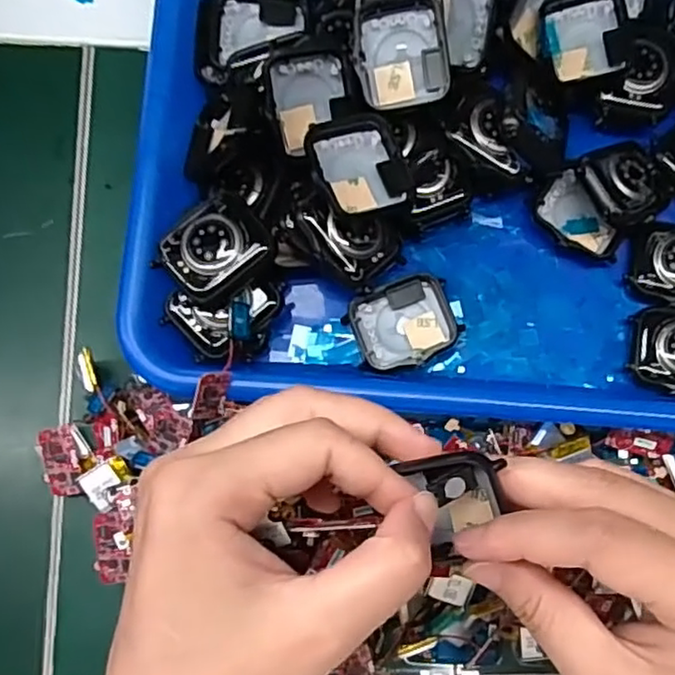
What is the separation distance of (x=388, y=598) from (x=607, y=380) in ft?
0.548

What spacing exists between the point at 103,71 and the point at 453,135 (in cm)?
17.6

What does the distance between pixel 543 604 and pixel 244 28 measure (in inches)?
10.62

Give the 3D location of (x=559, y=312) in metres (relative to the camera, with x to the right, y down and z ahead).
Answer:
(0.103, -0.010, 0.287)

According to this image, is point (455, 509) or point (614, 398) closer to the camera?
point (455, 509)

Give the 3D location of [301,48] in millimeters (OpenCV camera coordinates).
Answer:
(-12, -111, 276)

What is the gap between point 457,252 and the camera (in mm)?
295

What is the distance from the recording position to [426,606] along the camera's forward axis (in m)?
0.254

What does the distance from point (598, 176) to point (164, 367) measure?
199 millimetres

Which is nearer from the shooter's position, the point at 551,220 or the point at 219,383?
the point at 219,383

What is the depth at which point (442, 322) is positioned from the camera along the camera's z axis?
283 mm

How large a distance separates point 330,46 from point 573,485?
0.198 meters

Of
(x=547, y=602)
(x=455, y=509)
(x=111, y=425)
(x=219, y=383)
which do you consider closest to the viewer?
(x=547, y=602)

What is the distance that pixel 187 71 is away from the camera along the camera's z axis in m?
0.302

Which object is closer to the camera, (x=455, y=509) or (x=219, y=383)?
(x=455, y=509)

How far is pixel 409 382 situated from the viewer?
10.91 inches

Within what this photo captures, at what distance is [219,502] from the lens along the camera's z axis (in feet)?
0.531

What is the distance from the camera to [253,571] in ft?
0.528

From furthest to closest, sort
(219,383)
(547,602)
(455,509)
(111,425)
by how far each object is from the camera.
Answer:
(111,425) > (219,383) > (455,509) > (547,602)

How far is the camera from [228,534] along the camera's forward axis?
6.36 inches

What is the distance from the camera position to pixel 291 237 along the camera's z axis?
0.907 feet

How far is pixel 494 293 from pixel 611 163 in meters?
0.074

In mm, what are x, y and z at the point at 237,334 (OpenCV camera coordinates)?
(-37, 1, 258)
